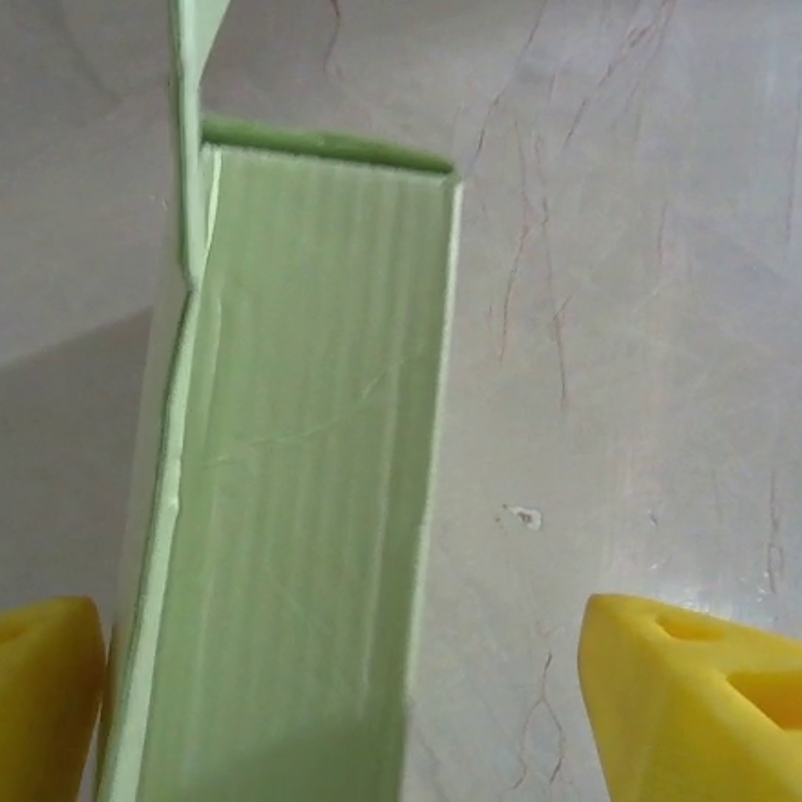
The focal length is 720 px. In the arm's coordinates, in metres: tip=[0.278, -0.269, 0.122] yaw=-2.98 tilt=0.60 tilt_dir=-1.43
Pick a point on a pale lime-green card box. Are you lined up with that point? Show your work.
Pale lime-green card box: pixel (262, 647)
Going straight down, the gripper lands at: (340, 637)
Error right in the picture ≈ -0.010 m
Error up in the picture ≈ -0.001 m
Picture right, in the arm's axes = (cos(yaw), sin(yaw)) = (cos(-2.98), sin(-2.98)) = (-0.987, -0.161)
Picture up, in the arm's axes = (-sin(yaw), cos(yaw)) = (0.161, -0.987)
Move = error right · picture right + error up · picture up = -0.010 · (-0.987, -0.161) + (-0.001) · (0.161, -0.987) = (0.010, 0.003) m
Goal = tip + move = (0.278, -0.269) + (0.010, 0.003) = (0.288, -0.266) m
Length of the move = √(0.010² + 0.003²) = 0.010 m
Lined up (within 0.02 m)? 0.010 < 0.02, so yes
